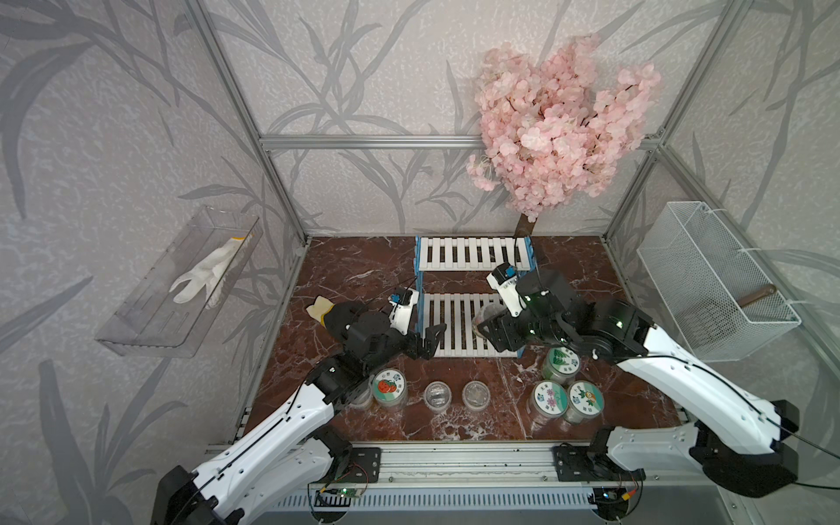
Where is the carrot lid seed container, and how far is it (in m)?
(586, 399), 0.768 m
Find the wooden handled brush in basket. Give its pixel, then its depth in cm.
(771, 289), 62.9 cm
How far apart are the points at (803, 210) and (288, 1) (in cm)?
114.6
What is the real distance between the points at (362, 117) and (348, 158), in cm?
15.1
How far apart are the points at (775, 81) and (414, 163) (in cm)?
86.4
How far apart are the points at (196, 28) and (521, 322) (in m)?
0.952
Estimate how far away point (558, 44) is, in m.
0.795
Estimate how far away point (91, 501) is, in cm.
52.1
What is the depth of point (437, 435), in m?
0.794
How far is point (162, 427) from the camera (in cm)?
65.6
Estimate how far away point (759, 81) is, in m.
0.691
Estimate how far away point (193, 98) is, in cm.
74.0
